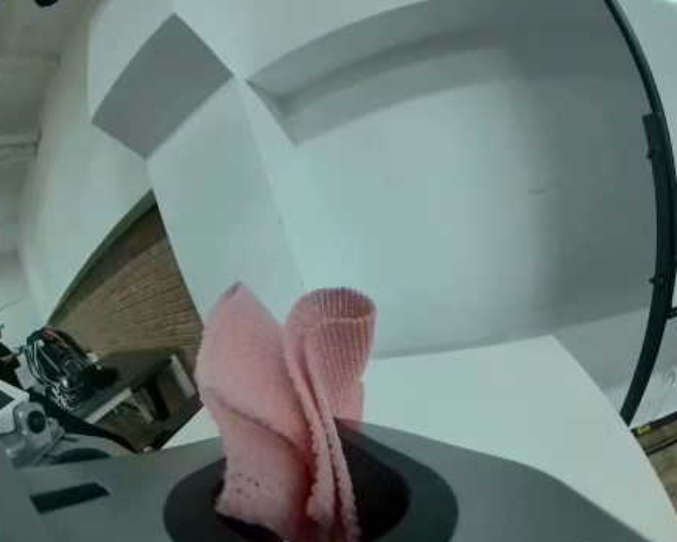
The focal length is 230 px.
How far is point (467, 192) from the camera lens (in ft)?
1.808

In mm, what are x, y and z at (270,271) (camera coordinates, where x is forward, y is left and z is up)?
(540, 161, 0)

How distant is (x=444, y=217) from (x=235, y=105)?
22.43 inches

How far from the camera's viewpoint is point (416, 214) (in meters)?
0.603

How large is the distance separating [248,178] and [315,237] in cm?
22.6

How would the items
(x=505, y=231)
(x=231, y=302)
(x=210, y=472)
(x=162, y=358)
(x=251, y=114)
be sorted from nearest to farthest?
(x=210, y=472) < (x=231, y=302) < (x=251, y=114) < (x=505, y=231) < (x=162, y=358)

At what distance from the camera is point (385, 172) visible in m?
0.598

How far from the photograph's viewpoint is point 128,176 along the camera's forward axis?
2.343ft

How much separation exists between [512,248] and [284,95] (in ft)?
2.468

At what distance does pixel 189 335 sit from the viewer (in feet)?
3.390

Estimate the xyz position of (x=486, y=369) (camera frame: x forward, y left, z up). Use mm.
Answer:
(388, -288, -184)

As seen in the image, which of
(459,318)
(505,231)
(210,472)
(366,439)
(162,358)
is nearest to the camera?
(210,472)

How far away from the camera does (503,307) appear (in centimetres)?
58.0

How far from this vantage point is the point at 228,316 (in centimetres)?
9.5

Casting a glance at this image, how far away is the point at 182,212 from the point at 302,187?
345mm

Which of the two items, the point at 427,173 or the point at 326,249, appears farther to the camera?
the point at 326,249

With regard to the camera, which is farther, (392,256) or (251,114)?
(392,256)

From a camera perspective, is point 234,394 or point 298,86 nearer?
point 234,394

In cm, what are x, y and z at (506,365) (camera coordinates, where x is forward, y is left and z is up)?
(37.9, -32.8, -17.4)

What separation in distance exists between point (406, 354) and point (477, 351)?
27.8 centimetres

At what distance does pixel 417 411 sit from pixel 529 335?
492 millimetres

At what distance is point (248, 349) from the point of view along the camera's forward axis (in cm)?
8.8

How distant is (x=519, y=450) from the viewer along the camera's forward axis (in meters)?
0.212
